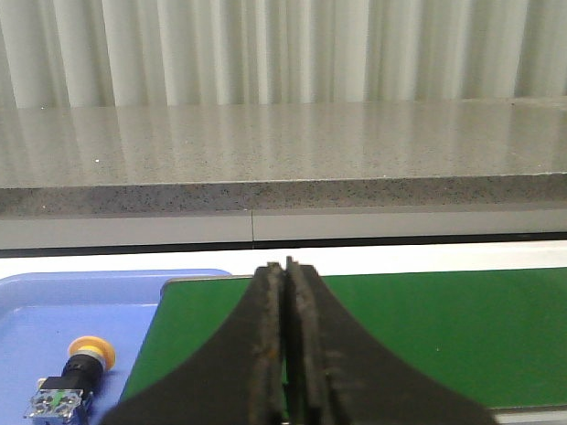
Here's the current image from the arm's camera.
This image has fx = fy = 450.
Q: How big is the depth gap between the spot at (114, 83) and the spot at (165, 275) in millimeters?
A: 600 millimetres
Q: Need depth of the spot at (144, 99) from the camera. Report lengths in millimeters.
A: 1108 millimetres
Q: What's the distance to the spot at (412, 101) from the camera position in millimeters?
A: 1075 millimetres
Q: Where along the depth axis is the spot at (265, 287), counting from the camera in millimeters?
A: 106 millimetres
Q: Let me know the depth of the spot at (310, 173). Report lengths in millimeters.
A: 590 millimetres
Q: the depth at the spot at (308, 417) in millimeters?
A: 74 millimetres
